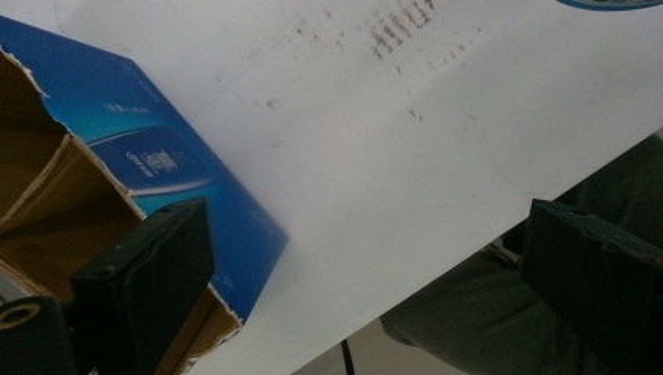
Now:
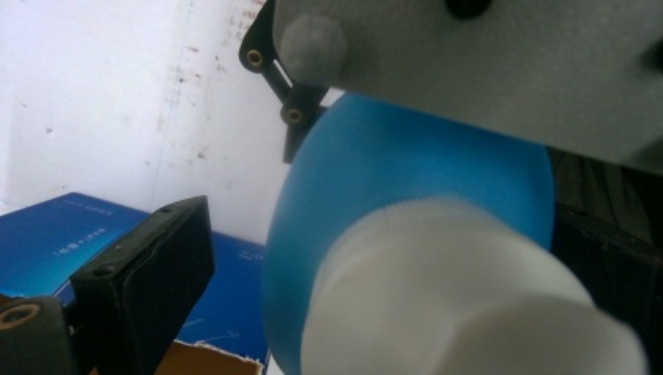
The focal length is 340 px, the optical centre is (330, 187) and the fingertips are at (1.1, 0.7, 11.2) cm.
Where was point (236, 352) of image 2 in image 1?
[226, 300]
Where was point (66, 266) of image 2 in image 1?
[110, 125]
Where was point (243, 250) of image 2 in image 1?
[254, 210]
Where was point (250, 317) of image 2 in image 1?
[245, 275]
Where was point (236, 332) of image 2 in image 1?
[232, 282]
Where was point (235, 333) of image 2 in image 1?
[229, 282]
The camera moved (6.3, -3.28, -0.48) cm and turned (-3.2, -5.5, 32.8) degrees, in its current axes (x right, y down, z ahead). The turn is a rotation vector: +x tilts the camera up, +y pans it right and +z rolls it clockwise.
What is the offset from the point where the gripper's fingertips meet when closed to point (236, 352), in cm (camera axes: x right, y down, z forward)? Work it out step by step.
Match in image 1: (226, 300)
Lens distortion: small
Without the rotation = (226, 300) rotated by (3.2, 5.5, -32.8) degrees = (330, 307)
Disparity in x = 330 − 236 = 94 px
Pixels from centre = 330 − 330 = 0 px
Depth = (focal length × move right − pixels from centre × move ahead) ÷ disparity = (340 × 6.3 − 0 × (-0.48)) ÷ 94 = (2142 − 0) ÷ 94 = 2142 ÷ 94 = 22.8 cm
Right of the camera = (x − centre x) × depth ÷ focal length = (236 − 330) × 22.8 ÷ 340 = -6.3 cm
Down from the camera = (y − centre y) × depth ÷ focal length = (352 − 187) × 22.8 ÷ 340 = 11.1 cm
From the fingertips = (right, down, depth) − fingertips = (-6.3, 11.1, 22.8) − (1.1, 0.7, 11.2) = (-7.4, 10.4, 11.6) cm
If I closed now, would that point be between the fingertips? no
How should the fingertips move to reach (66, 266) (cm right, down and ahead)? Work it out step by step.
Match in image 1: (110, 125)
Lens distortion: small
Without the rotation = (110, 125) rotated by (3.2, 5.5, -32.8) degrees = (148, 224)
Disparity in x = 148 − 66 = 82 px
Pixels from centre = 148 − 330 = -182 px
Depth = (focal length × move right − pixels from centre × move ahead) ÷ disparity = (340 × 6.3 − (-182) × (-0.48)) ÷ 82 = (2142 − 87.36) ÷ 82 = 2054.64 ÷ 82 = 25.1 cm
Right of the camera ≈ -19.8 cm
Down from the camera ≈ 5.9 cm
From the fingertips = (right, down, depth) − fingertips = (-19.8, 5.9, 25.1) − (1.1, 0.7, 11.2) = (-20.9, 5.2, 13.9) cm
If I closed now, would that point be between the fingertips? no
